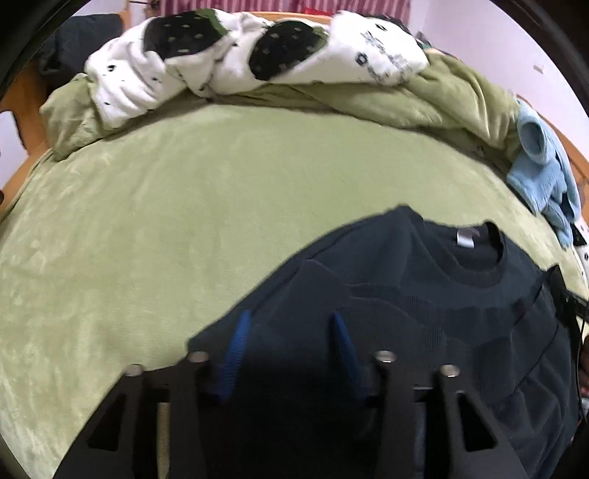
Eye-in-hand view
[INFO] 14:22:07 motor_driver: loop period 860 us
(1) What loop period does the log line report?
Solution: 860 us
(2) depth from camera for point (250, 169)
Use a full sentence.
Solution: As far as I can tell, point (250, 169) is 23.3 cm from the camera.
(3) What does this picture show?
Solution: A dark navy long-sleeved garment lies on a bed with a light green cover, with dark gripper fingers in the foreground and bunched bedding at the far end.
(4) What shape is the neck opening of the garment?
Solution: Rounded.
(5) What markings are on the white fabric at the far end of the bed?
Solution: It has large dark patches and some small dark line drawings.
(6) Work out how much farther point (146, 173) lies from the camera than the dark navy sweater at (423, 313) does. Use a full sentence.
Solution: The distance from the camera to point (146, 173) exceeds that to the dark navy sweater at (423, 313) by 7.9 cm.
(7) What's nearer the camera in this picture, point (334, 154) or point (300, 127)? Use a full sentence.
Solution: In the depth comparison of point (334, 154) and point (300, 127), the closer one is point (334, 154).
